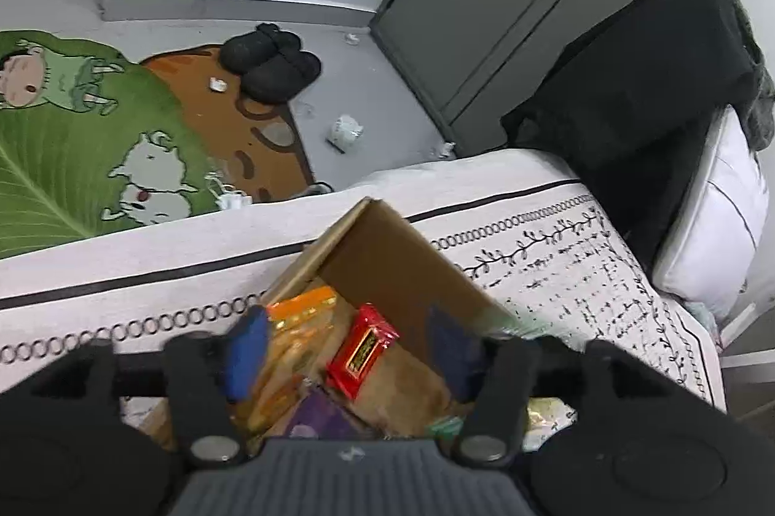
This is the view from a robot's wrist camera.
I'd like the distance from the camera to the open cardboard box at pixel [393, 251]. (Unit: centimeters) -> 28.2
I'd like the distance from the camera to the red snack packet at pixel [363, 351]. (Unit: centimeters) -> 28.5
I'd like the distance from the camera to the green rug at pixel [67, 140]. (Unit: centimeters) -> 75.8
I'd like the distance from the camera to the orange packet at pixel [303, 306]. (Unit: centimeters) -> 21.0
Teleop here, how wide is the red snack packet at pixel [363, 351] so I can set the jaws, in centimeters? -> 2.6
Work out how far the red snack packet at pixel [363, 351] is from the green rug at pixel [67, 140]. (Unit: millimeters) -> 763
